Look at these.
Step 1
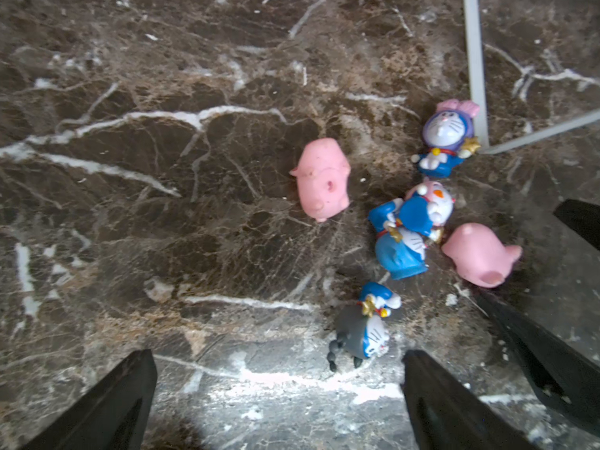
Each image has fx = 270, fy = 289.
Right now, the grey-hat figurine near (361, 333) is 75 mm from the gripper tips.
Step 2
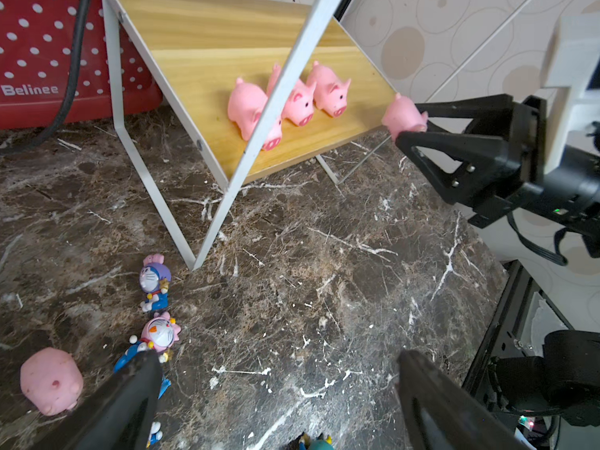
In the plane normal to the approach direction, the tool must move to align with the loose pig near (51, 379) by 169 mm left and 106 mm down.
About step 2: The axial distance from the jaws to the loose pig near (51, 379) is 62 mm.
